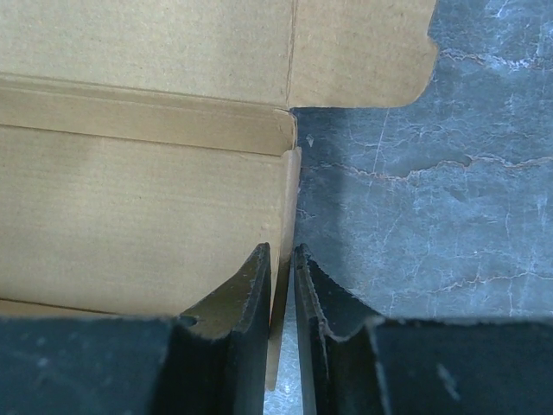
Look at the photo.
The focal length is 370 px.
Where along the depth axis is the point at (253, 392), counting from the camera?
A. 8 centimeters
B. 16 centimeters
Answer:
A.
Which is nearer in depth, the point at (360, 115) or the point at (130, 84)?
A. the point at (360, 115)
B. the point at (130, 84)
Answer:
B.
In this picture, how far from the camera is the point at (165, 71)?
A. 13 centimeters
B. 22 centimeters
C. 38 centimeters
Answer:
A.
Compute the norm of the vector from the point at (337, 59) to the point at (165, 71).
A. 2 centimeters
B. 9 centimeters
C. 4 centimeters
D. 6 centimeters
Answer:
D.
